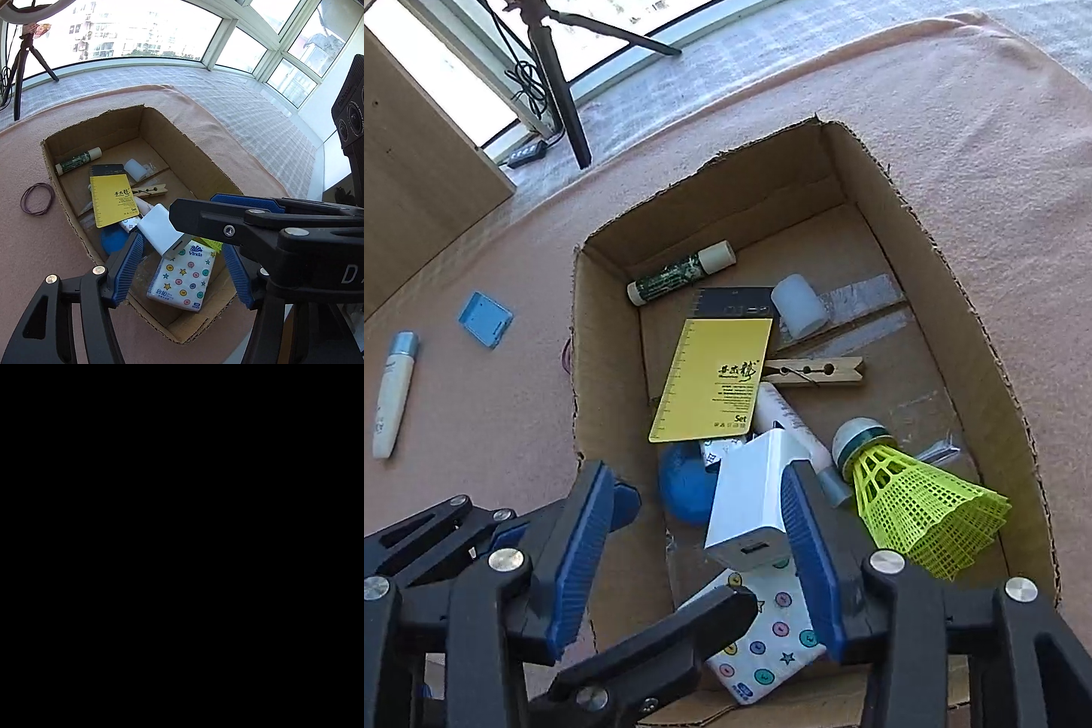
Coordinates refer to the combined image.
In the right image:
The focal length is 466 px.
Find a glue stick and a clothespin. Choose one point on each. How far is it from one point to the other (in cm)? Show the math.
Glue stick: pixel (682, 273), depth ≈ 27.7 cm
Clothespin: pixel (817, 371), depth ≈ 21.7 cm
Gap in the image plane ≈ 8.7 cm
Depth gap = 27.7 - 21.7 = 6.0 cm
Distance = sqrt(gap in the image plane^2 + depth gap^2) = sqrt(8.7^2 + 6.0^2) = 10.6 cm
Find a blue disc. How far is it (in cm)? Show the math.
Pixel: (682, 484)
Edges: (681, 522), (692, 441)
Size in the image = sqrt((692 - 681)^2 + (522 - 441)^2) = 82 px
Physical size ≈ 4.0 cm
Depth = focal length * physical size / size in the image = 466 * 4.0 / 82 = 22.7 cm
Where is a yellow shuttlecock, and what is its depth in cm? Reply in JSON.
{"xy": [915, 501], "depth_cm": 13.3}
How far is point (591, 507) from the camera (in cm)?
9.7
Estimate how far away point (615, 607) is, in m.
0.173
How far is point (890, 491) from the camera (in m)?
0.147
